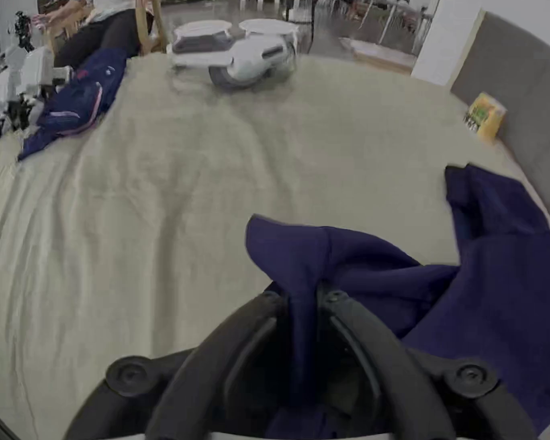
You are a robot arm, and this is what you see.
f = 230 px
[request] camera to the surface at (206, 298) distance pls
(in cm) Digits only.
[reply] 21.6
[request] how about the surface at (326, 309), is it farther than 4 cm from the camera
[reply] yes
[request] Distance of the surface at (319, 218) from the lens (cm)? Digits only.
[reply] 27.1
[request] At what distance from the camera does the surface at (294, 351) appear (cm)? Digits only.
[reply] 9.4
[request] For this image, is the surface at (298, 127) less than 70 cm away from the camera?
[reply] yes
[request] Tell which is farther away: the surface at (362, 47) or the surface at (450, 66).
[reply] surface at (362, 47)
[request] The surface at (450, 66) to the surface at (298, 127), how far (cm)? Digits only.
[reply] 96.5
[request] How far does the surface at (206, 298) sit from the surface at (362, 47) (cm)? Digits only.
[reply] 320.6
